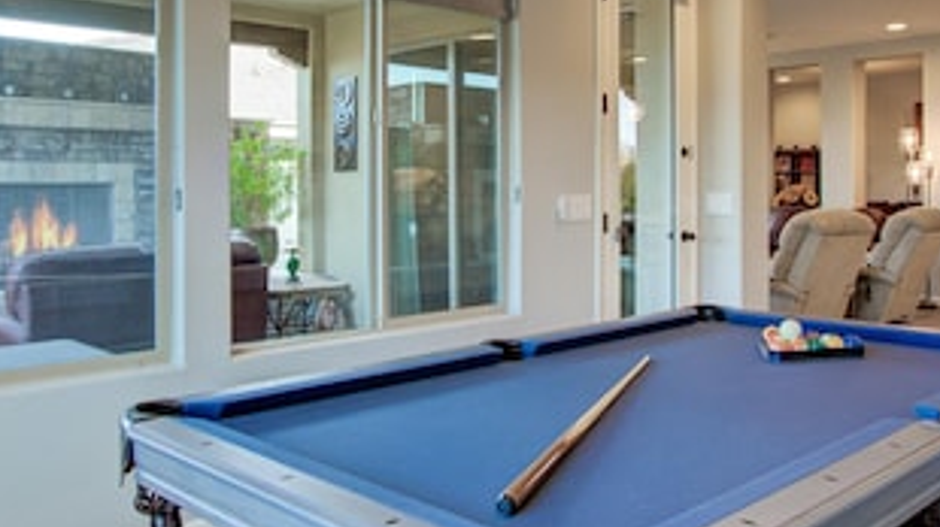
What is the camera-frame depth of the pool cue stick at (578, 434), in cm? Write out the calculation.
Edges: (643, 356), (499, 514)
True size across the view ≈ 34.4 cm
Size in the image = √((643 - 499)² + (514 - 356)²) = 214 px
Focal length ≈ 920 px
Depth = focal length × true size / size in the image = 920 × 34.4 / 214 = 147.9 cm
